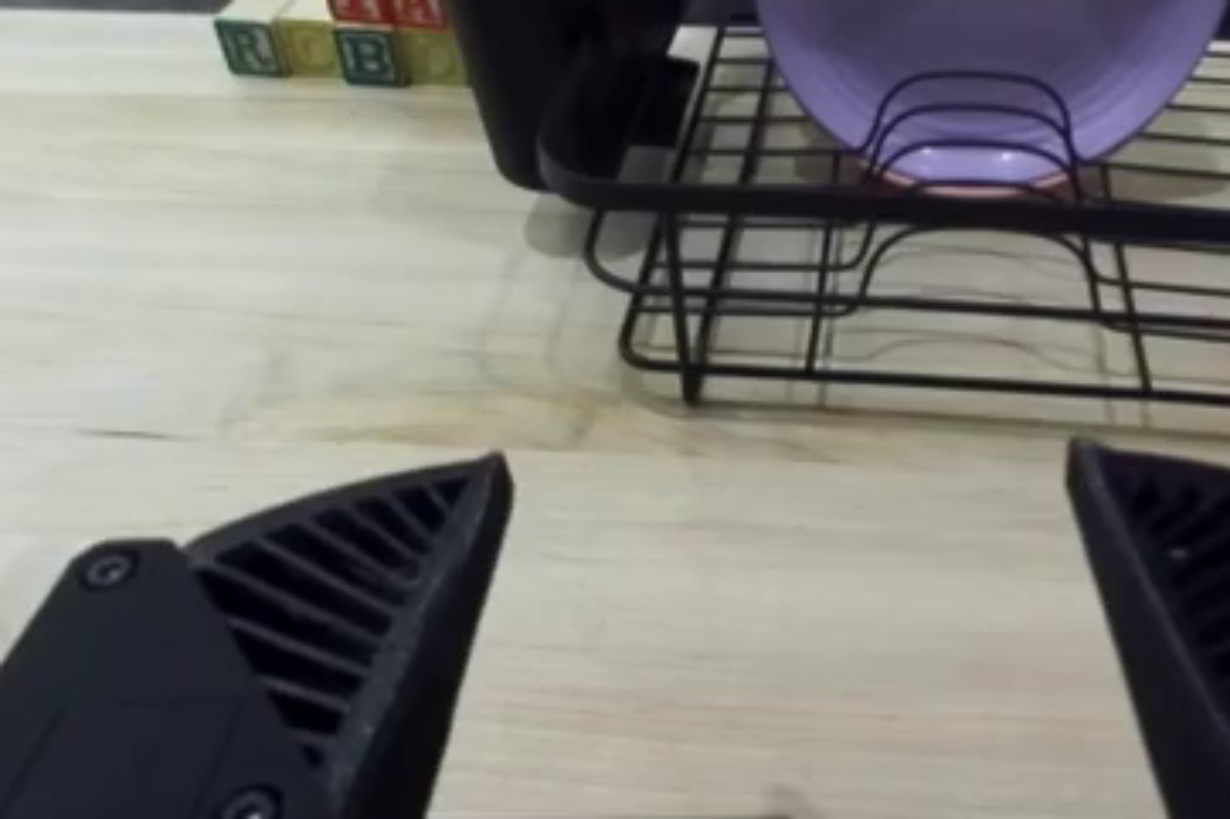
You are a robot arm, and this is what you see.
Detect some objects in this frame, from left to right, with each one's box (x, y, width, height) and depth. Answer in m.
- wooden letter block: [333, 24, 75, 64], 0.593 m
- wooden letter block: [398, 27, 71, 61], 0.590 m

